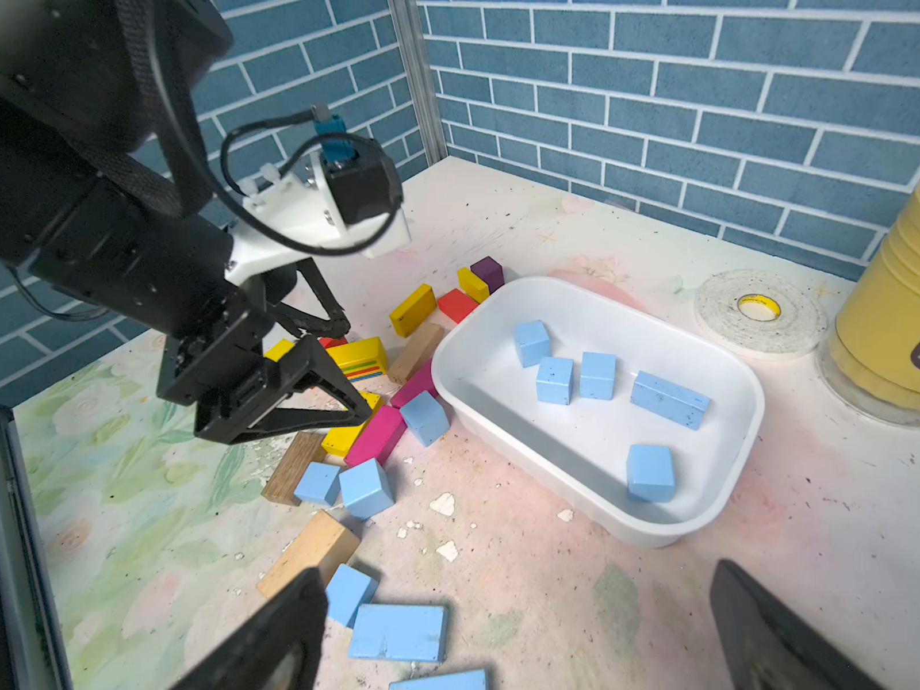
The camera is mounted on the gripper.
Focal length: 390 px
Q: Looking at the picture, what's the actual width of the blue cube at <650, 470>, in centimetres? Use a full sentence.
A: The blue cube at <650, 470> has a width of 3.4 cm.
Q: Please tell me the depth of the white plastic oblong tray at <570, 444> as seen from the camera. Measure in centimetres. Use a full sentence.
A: The camera is separated from the white plastic oblong tray at <570, 444> by 34.9 cm.
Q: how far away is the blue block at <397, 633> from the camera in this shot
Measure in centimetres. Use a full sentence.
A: From the lens, the blue block at <397, 633> is about 25.9 cm away.
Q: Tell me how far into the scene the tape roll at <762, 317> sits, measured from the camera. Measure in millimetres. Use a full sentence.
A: The distance between the lens and the tape roll at <762, 317> is 416 mm.
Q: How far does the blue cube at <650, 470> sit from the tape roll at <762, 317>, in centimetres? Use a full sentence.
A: The estimated distance from the blue cube at <650, 470> to the tape roll at <762, 317> is 23.7 cm.
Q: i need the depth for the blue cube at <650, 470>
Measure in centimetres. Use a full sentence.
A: Seen from the camera, the blue cube at <650, 470> lies at a depth of 29.4 cm.
